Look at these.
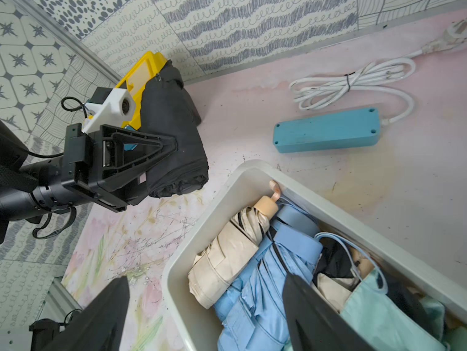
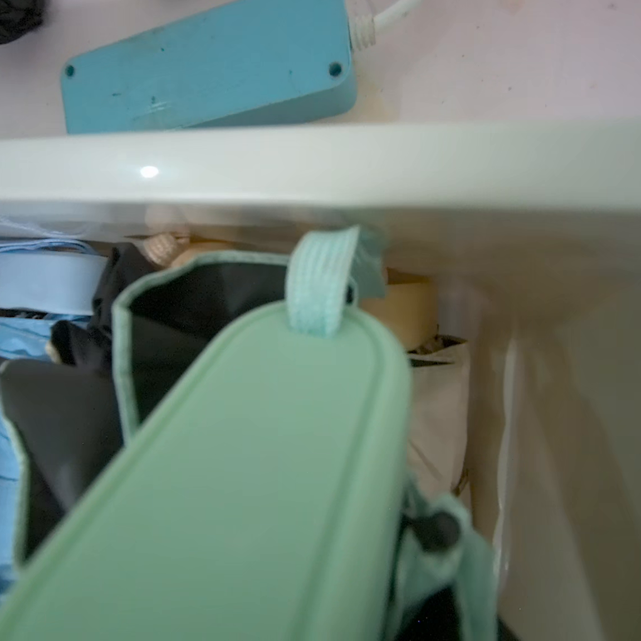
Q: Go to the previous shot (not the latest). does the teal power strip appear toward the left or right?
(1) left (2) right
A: 2
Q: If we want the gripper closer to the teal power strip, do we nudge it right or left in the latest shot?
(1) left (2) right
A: 1
